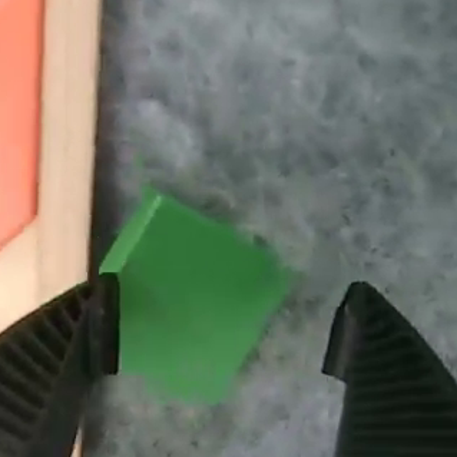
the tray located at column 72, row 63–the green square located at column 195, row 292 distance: 2 in
